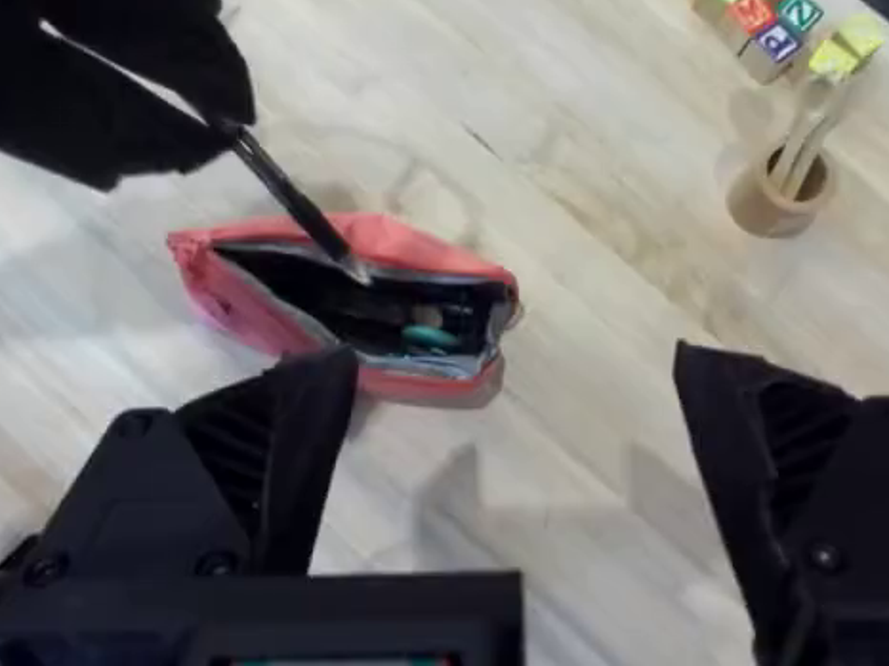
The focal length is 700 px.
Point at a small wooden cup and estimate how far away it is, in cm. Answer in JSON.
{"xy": [773, 216], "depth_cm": 50.2}
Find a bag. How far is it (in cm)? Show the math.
Pixel: (424, 321)
Edge pixels: (193, 231), (498, 352)
Apparent span = √((498 - 193)² + (352 - 231)²) = 328 px
True span ≈ 20.3 cm
Depth = focal length · true span / apparent span = 700 · 20.3 / 328 = 43.3 cm
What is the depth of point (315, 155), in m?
0.529
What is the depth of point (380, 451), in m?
0.488
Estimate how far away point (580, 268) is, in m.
0.524
